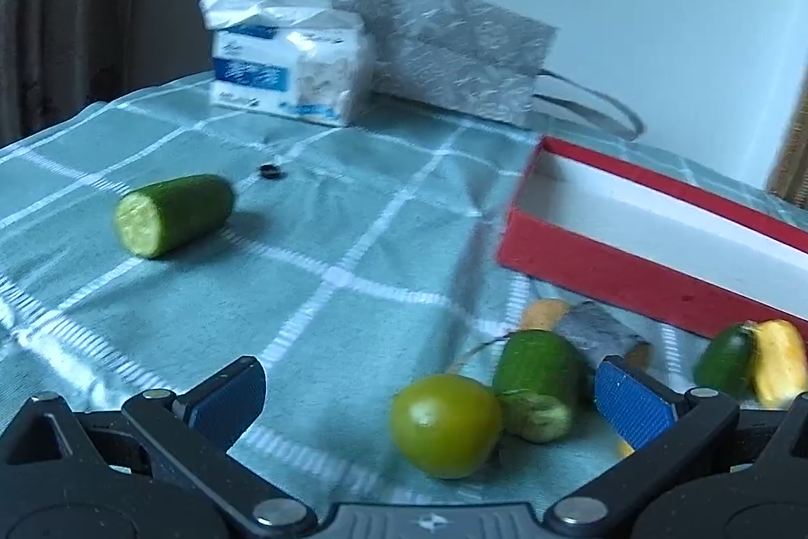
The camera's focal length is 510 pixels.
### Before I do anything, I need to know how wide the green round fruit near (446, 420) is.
Maybe 3.6 cm.

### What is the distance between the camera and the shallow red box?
36.7 cm.

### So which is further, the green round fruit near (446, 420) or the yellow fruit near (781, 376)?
The farther one is the yellow fruit.

